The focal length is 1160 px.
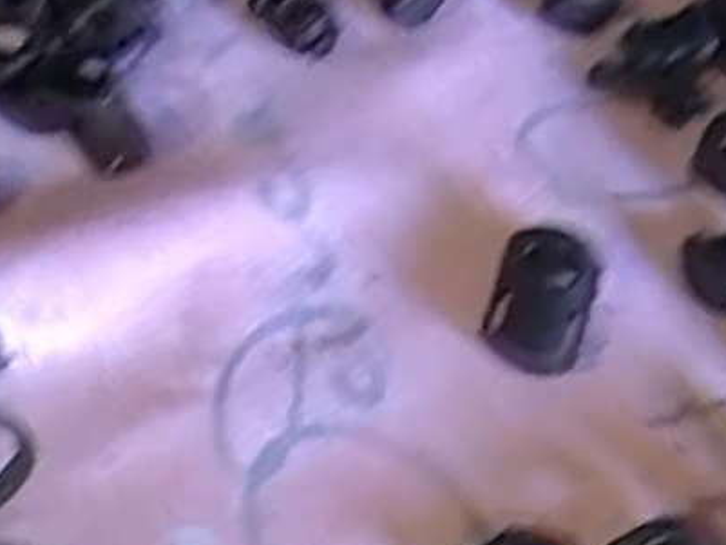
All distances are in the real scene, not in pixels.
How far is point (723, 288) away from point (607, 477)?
0.108 ft

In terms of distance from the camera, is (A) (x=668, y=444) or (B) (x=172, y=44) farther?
(B) (x=172, y=44)

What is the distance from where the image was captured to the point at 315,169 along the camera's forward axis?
0.583 feet

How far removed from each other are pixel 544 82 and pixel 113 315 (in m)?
0.078

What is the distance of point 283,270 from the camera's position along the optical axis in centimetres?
17.3

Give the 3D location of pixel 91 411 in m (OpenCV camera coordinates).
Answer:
(-0.039, 0.020, 0.167)

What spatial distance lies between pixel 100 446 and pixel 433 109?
72 millimetres

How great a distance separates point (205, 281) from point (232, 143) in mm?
23

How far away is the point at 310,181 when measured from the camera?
17.7 cm

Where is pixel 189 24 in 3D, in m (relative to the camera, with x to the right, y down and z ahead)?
(-0.029, -0.041, 0.189)

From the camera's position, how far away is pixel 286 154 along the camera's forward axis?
7.03 inches

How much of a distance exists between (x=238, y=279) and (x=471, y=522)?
0.160ft

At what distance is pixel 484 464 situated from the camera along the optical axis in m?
0.162

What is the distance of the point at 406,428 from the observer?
0.165 metres

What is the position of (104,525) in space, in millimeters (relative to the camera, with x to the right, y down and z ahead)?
(-36, 35, 159)

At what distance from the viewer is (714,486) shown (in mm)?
161

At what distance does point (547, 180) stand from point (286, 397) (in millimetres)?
53

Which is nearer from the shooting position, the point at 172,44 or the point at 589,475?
the point at 589,475

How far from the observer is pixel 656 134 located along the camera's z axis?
0.605 ft

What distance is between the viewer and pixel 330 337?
17.1 centimetres
